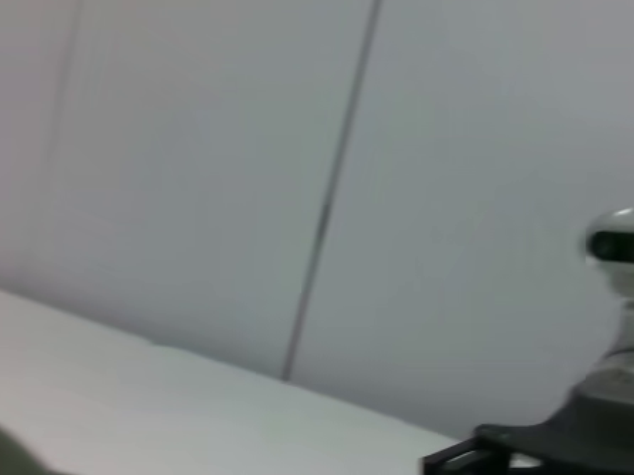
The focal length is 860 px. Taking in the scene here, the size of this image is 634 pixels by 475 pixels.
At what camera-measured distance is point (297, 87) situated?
3.098 ft

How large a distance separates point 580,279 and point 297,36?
0.391 metres

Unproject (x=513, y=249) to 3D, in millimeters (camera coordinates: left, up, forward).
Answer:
(-196, -12, 868)

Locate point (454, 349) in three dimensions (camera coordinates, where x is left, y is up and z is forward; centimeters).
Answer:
(-14.0, -11.4, 88.3)

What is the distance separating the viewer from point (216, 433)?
0.677 meters

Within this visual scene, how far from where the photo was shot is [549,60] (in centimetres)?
86.2

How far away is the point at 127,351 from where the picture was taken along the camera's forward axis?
880 mm

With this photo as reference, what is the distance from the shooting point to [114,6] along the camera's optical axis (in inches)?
40.07

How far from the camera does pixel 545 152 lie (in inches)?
33.89

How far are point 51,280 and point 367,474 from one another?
0.532 meters

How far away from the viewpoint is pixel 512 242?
34.19 inches

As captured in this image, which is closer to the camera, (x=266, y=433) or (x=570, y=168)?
(x=266, y=433)

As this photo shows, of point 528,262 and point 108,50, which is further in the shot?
point 108,50

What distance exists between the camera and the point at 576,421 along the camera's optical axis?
0.404m

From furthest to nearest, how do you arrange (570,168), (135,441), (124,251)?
(124,251) > (570,168) > (135,441)

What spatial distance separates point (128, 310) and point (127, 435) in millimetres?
397

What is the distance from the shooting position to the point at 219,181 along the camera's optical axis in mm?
971

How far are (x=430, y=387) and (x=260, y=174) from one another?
29.4 cm

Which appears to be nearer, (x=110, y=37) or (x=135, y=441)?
(x=135, y=441)

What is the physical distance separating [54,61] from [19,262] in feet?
0.801

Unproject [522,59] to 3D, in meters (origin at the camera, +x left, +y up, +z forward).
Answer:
(-0.202, 0.175, 0.870)

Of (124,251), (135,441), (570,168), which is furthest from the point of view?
(124,251)

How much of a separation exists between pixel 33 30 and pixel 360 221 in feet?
1.536
